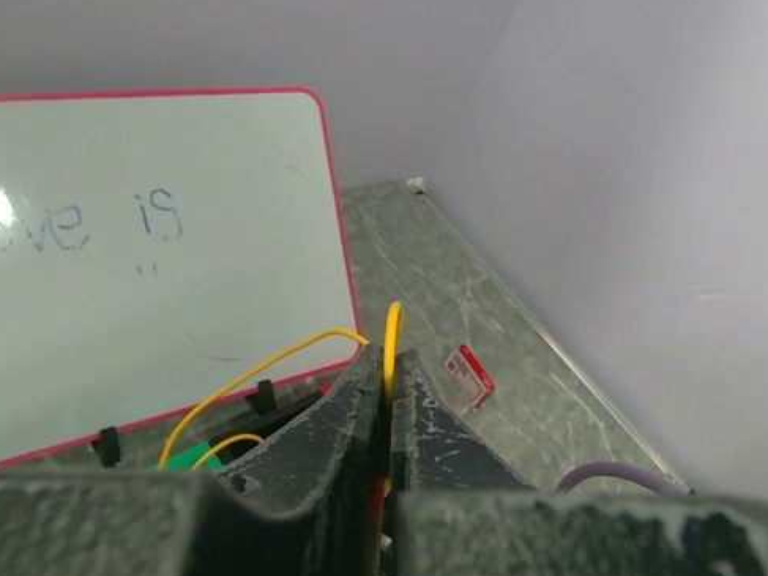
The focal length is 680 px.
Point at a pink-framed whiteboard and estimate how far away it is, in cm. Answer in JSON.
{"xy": [95, 246], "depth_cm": 59.3}
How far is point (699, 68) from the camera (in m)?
0.80
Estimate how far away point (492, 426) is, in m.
0.82
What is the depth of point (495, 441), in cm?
80.9
